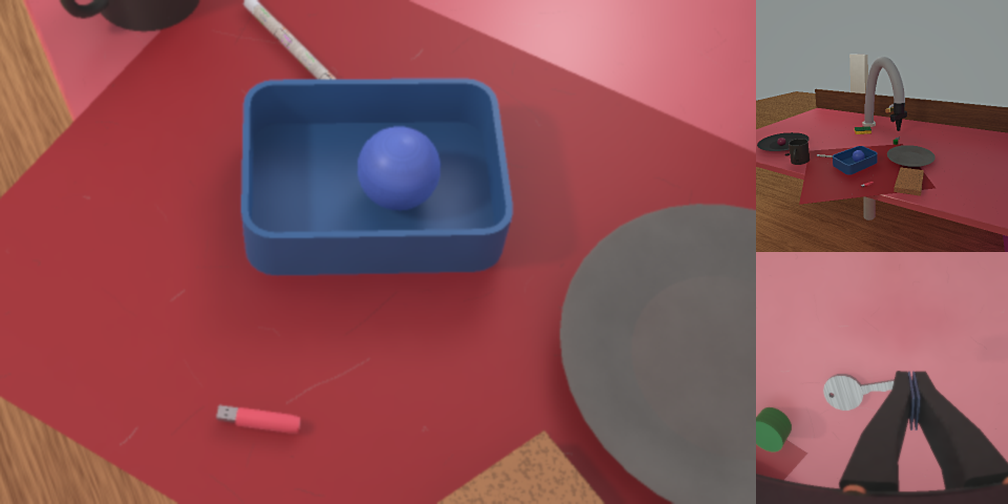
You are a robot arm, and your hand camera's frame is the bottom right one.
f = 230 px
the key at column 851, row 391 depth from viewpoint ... 158mm
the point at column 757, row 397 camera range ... 171mm
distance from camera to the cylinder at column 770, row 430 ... 157mm
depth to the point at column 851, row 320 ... 140mm
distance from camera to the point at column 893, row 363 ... 152mm
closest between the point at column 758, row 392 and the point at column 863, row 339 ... the point at column 863, row 339
